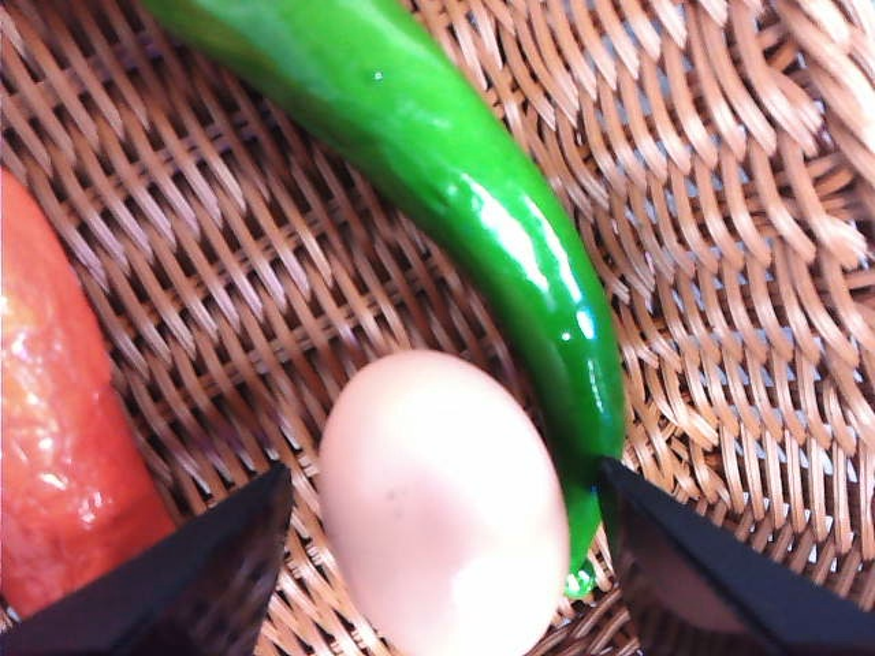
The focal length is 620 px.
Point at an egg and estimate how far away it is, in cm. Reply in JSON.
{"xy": [445, 506], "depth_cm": 10.2}
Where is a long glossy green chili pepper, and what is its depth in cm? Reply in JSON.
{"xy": [465, 205], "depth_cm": 10.8}
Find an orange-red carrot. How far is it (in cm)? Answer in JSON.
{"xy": [63, 424], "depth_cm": 10.0}
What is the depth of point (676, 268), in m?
0.132
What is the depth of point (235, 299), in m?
0.131
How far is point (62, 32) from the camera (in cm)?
11.8
